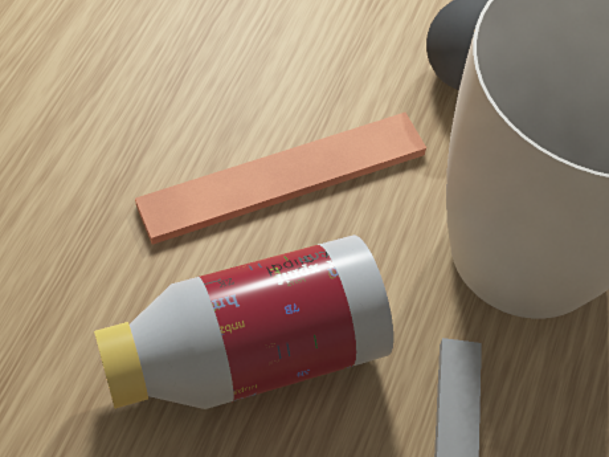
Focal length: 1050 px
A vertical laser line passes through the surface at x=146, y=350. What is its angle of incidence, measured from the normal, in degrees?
31
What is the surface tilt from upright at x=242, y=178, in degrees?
90
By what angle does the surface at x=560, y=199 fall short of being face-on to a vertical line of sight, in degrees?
89
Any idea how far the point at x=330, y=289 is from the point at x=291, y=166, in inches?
3.8
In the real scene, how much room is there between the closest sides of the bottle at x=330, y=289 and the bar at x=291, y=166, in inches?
1.6
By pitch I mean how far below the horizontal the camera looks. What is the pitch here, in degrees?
59
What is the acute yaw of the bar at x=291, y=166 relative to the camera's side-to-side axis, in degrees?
23
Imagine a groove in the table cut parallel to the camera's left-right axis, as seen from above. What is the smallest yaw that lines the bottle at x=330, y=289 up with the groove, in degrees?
19
